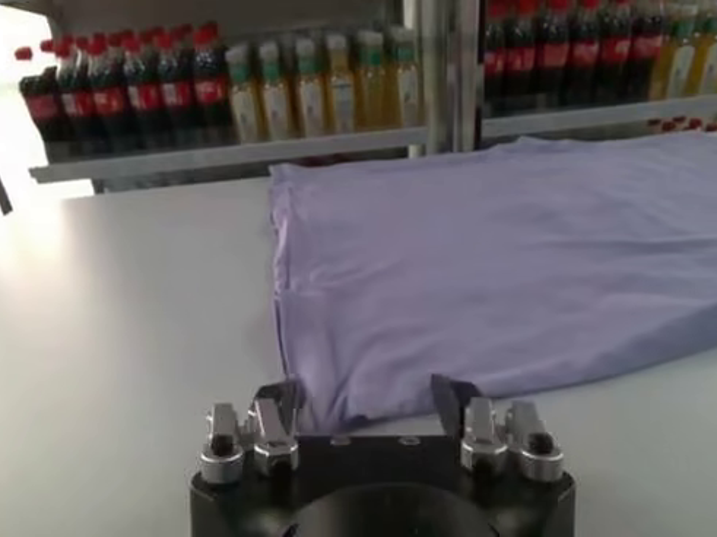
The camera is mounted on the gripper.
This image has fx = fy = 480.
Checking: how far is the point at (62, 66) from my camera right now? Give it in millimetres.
That's 981 millimetres.

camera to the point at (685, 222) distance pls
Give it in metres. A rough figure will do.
0.39 metres.

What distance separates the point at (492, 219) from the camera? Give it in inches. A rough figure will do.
16 inches.

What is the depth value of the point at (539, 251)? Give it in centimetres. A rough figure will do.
Roughly 36 centimetres.

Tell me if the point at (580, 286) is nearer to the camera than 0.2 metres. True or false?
False

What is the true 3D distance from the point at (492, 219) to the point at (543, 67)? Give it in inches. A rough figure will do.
They're about 33 inches apart.

